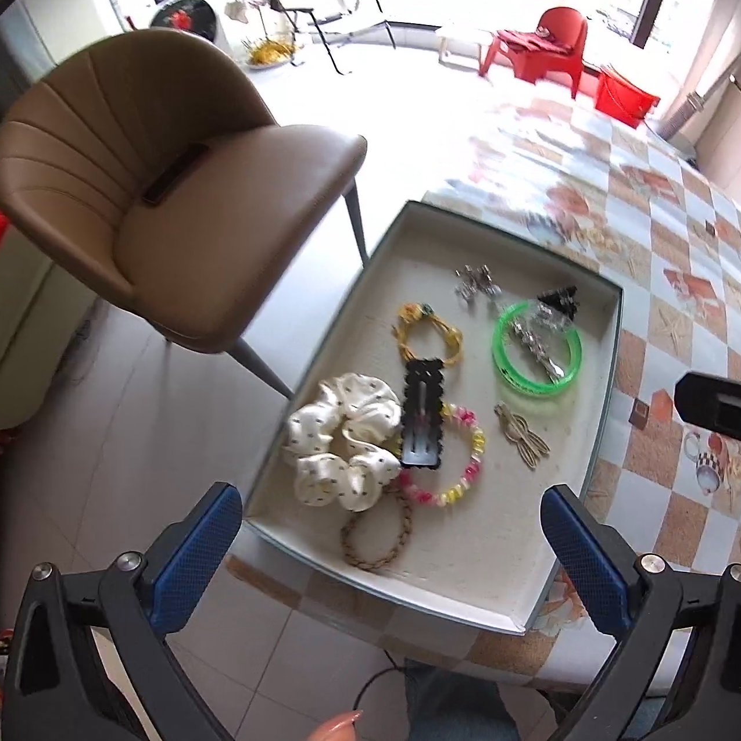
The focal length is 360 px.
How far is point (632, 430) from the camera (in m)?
0.263
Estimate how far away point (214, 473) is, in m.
0.826
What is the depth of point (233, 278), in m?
0.457
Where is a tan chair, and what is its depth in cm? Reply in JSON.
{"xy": [153, 178], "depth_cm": 54.7}
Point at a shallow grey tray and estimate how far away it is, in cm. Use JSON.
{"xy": [611, 358], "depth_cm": 25.0}
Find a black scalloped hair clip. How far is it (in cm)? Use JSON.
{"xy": [422, 413], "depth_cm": 25.0}
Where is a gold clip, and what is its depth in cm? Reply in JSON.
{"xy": [522, 436], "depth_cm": 25.7}
